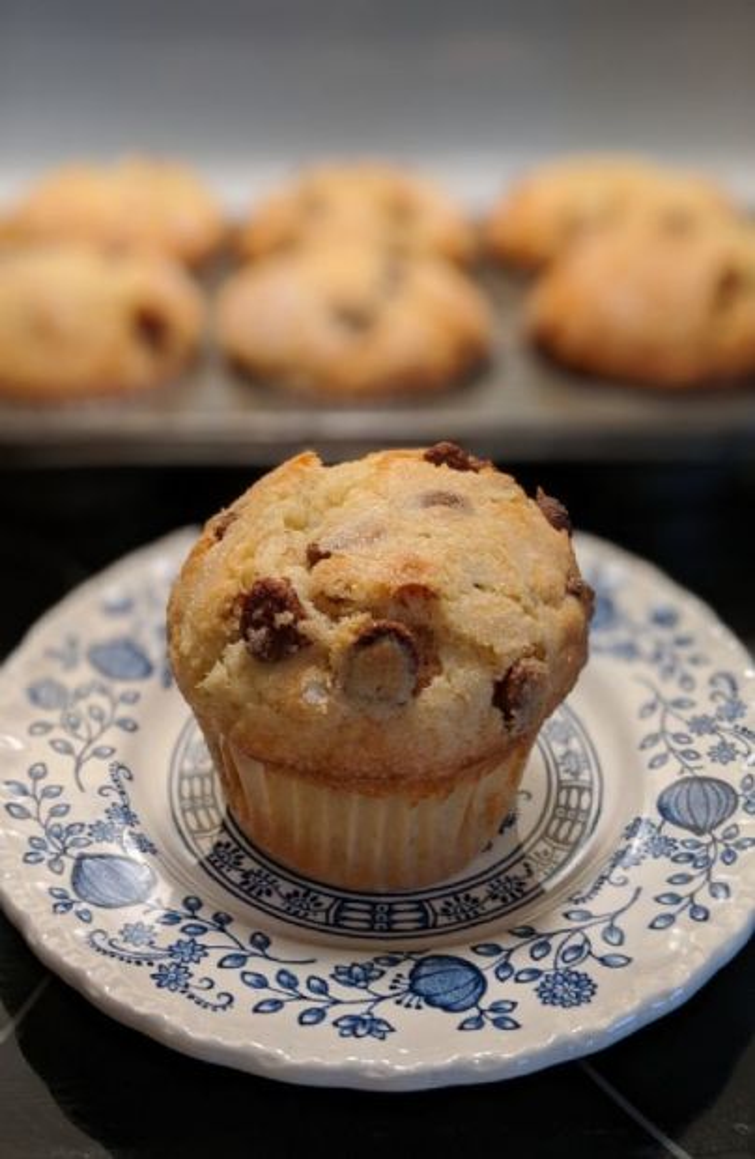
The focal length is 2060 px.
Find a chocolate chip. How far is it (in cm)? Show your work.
Location: (271, 619)
Edges: (268, 580), (277, 658)
Apparent size = √((277 - 268)² + (658 - 580)²) = 79 px
True size ≈ 1.4 cm
Depth = focal length × true size / apparent size = 2060 × 1.4 / 79 = 36.5 cm
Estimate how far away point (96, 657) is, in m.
0.44
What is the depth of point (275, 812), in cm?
38.6
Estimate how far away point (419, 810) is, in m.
0.38
